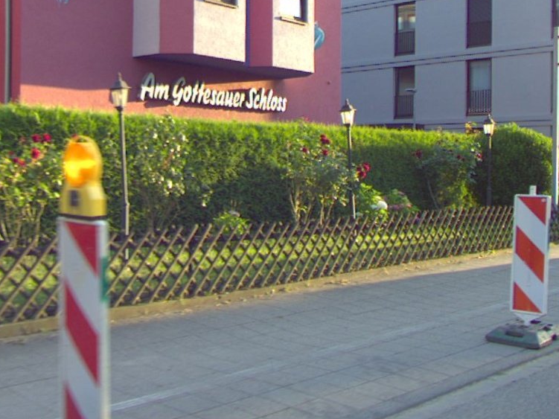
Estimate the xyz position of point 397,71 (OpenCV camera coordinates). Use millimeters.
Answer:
(5420, -6332, 36443)

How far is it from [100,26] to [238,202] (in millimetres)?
4960

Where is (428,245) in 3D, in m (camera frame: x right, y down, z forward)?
(2.26, 0.52, 12.39)

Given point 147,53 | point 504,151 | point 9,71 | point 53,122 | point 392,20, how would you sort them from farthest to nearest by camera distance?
point 392,20 → point 504,151 → point 147,53 → point 9,71 → point 53,122

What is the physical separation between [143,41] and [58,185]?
241 inches

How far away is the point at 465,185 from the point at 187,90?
24.4 ft

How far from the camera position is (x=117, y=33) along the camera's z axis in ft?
49.3

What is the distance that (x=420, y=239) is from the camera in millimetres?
13161

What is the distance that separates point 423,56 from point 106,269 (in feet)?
96.1

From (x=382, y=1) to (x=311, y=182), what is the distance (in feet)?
86.3

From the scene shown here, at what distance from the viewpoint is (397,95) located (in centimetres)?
3649

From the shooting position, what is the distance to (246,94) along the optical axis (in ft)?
60.7

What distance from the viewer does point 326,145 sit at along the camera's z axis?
43.5 feet

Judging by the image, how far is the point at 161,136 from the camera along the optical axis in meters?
11.4

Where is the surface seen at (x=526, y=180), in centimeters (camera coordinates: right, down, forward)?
(533, -67, 1784)

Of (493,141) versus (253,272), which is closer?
(253,272)

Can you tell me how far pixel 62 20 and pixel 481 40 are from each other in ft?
78.8

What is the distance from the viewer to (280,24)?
17.4 m

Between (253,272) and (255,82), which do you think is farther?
(255,82)

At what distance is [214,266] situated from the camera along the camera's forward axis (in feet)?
29.6

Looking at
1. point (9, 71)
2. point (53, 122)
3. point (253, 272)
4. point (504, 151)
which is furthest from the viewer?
point (504, 151)

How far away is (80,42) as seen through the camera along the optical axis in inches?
562

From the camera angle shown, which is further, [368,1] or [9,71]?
[368,1]
